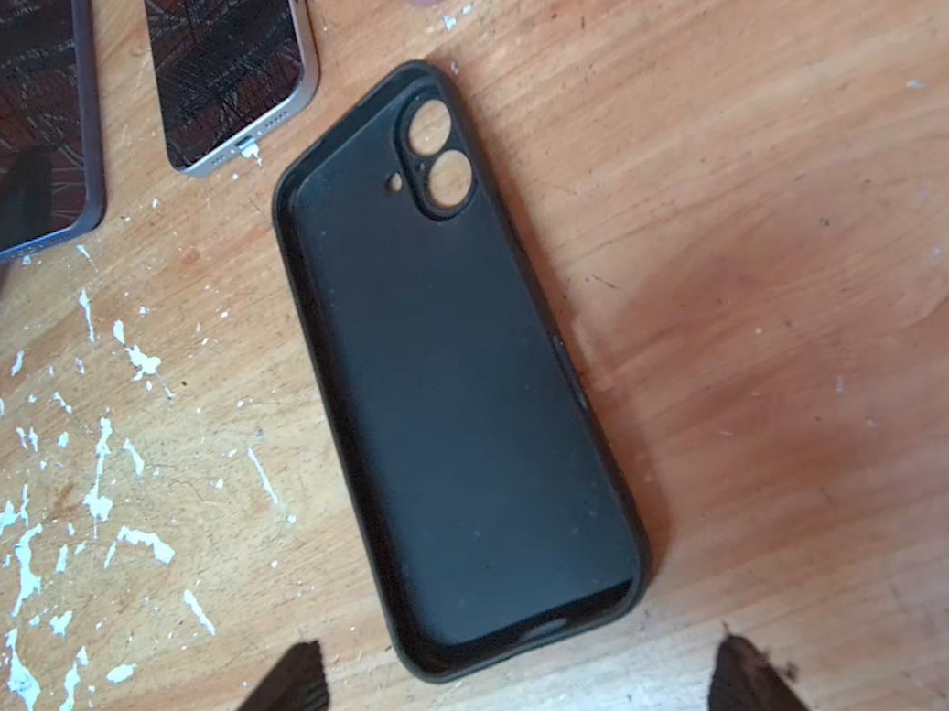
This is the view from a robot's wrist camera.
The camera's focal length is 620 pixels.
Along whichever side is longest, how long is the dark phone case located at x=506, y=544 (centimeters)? 15.2 cm or so.
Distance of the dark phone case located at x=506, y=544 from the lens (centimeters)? 15.9 cm, roughly.
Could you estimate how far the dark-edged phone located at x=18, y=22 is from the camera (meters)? 0.289 m, roughly.
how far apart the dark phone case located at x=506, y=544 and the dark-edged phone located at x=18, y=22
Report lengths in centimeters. approx 32.3 cm
